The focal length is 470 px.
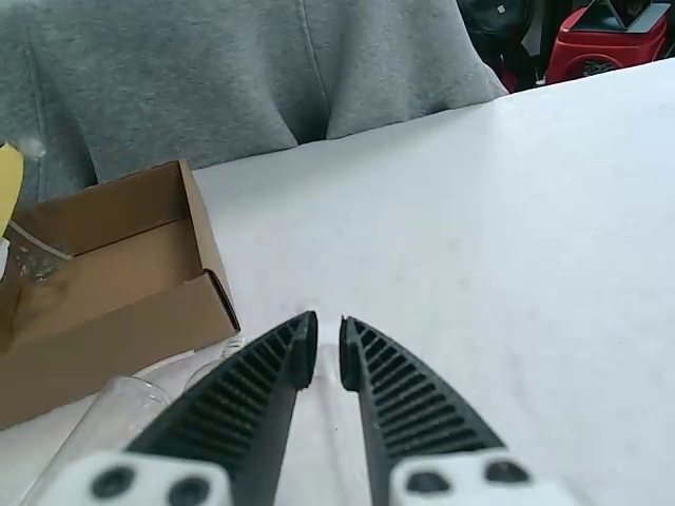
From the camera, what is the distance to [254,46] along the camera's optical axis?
1.524ft

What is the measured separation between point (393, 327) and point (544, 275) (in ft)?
0.358

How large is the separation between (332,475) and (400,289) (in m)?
0.136

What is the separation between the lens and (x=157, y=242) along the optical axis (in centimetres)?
44.3

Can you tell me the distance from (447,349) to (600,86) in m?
0.394

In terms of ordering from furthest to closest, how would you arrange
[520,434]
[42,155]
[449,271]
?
1. [42,155]
2. [449,271]
3. [520,434]

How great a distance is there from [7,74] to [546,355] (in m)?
0.510

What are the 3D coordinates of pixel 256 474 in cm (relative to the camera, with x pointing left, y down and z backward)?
(1.7, 4.2, -9.1)

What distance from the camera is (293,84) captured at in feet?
1.674

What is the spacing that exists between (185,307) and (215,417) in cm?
21.3

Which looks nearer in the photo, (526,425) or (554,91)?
(526,425)

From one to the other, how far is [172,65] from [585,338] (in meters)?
0.425

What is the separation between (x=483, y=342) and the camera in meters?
0.281

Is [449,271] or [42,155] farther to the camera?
[42,155]

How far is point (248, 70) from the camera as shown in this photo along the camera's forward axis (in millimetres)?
476

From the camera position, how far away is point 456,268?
334 mm

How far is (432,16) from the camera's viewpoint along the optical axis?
0.483m

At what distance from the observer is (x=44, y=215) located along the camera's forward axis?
42.7 centimetres

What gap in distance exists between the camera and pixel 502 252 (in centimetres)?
34.1

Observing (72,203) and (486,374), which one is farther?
(72,203)

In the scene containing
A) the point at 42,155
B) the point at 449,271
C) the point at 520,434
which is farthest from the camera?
the point at 42,155

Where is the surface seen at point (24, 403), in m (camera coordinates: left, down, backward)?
(0.194, 0.091, -0.286)

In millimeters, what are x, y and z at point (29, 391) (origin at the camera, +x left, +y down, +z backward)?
(191, 83, -286)
